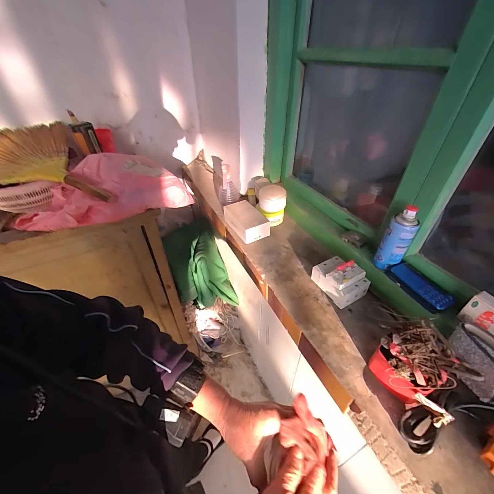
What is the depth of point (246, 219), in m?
0.78
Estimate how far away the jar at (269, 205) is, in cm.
83.1
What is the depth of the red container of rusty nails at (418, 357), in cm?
40.6
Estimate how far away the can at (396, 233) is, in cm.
52.7
